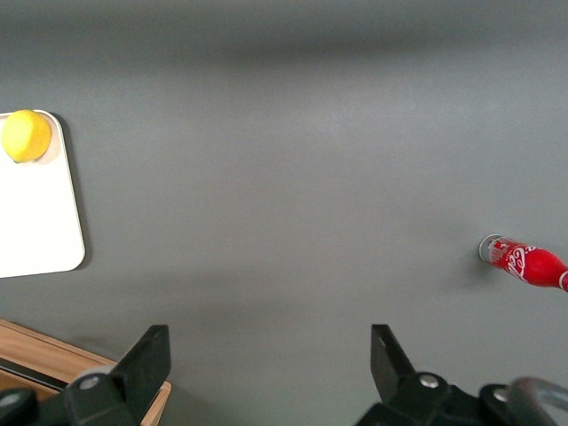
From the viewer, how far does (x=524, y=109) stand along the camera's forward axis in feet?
1.79

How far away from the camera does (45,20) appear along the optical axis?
534mm

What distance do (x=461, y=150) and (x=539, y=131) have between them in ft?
0.43

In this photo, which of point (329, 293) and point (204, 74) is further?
point (329, 293)

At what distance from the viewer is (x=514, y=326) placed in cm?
58.9

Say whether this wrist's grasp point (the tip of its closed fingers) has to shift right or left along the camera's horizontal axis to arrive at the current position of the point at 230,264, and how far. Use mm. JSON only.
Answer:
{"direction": "left", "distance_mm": 87}

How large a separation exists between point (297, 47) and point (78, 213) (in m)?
0.45

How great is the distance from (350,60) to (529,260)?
1.285ft

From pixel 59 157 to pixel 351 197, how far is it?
19.05 inches

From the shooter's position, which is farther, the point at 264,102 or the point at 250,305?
the point at 250,305

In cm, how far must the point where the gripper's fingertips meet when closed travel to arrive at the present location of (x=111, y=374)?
6.7

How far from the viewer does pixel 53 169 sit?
55.8 cm

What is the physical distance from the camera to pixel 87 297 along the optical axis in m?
0.58

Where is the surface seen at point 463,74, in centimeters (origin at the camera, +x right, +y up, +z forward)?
(28.0, 22.3, 54.1)

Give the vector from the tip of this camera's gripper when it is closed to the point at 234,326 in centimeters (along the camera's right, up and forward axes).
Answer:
(-8.2, -14.1, 43.4)

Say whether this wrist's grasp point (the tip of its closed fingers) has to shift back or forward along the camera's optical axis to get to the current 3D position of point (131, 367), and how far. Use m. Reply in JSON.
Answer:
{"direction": "back", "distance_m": 0.045}

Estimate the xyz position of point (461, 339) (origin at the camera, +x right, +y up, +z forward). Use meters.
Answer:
(0.302, -0.220, 0.592)

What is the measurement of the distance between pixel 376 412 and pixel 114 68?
618mm

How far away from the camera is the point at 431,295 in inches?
22.95

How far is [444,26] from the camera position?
1.748 ft

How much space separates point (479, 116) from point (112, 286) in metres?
0.67

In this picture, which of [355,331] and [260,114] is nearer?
[260,114]

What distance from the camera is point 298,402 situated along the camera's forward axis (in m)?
0.61

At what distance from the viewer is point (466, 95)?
1.788 feet

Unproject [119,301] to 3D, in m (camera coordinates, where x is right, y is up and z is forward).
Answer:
(-0.290, -0.151, 0.584)
